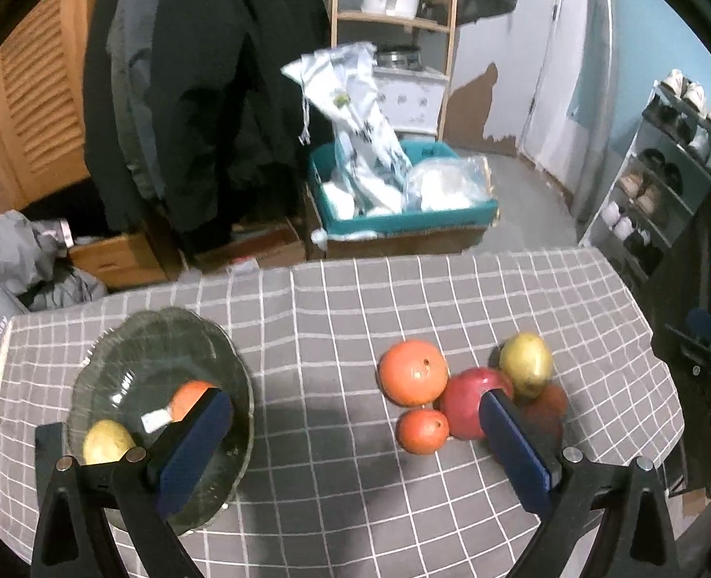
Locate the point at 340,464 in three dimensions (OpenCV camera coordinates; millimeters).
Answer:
(-13, 154, 232)

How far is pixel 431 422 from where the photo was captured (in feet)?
0.778

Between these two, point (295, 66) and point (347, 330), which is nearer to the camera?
point (347, 330)

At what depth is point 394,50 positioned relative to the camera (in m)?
0.639

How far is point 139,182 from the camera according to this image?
0.450 metres

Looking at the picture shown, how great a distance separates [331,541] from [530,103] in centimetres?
209.0

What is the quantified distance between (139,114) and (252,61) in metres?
0.217

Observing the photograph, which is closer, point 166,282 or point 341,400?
point 341,400

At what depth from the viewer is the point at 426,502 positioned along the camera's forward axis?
22.0 cm

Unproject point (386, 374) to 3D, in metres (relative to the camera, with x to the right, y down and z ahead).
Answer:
(0.028, 0.078, 0.268)

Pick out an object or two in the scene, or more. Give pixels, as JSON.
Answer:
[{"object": "scalloped clear glass plate", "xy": [111, 365]}, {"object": "yellowish fruit", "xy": [106, 441]}]

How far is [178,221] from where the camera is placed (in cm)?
48.5

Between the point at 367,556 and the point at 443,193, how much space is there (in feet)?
1.938

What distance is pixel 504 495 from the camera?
0.724ft

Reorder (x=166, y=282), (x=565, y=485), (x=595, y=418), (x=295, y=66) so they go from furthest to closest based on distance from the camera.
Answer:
(x=166, y=282), (x=295, y=66), (x=595, y=418), (x=565, y=485)

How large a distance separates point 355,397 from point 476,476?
151mm

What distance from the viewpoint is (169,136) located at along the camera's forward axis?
372 millimetres

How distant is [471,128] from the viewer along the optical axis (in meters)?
1.500
